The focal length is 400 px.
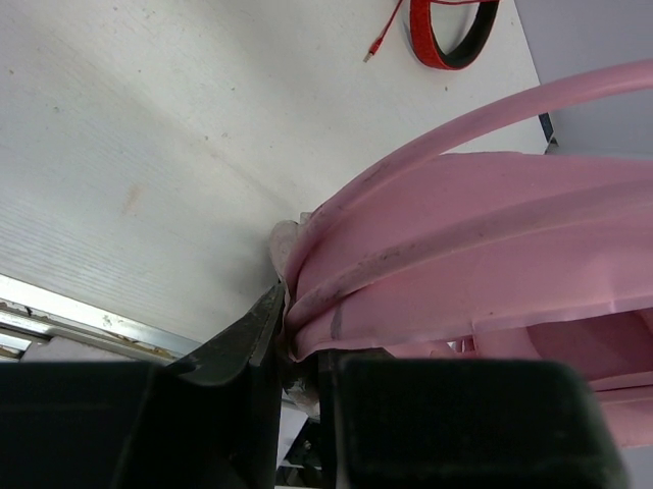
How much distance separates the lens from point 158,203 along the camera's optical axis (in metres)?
0.378

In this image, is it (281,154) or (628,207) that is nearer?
(628,207)

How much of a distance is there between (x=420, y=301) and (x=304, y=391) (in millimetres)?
45

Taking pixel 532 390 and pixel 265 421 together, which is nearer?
pixel 532 390

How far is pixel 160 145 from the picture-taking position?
366mm

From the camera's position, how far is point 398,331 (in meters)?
0.083

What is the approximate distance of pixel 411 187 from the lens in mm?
95

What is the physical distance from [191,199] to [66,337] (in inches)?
6.65

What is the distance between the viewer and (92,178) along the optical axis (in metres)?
0.337

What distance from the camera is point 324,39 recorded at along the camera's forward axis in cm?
44.8

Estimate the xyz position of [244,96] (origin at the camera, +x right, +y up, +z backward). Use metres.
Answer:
(-0.076, 0.155, -0.405)

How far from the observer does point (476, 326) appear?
0.076m

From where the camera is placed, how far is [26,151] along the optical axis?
11.96 inches

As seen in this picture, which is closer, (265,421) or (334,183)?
(265,421)

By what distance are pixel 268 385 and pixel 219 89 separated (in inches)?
14.04

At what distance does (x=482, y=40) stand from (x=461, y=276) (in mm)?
612

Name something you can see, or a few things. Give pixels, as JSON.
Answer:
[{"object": "red band", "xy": [454, 35]}]

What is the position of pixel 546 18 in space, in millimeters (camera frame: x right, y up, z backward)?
(383, 387, -666)
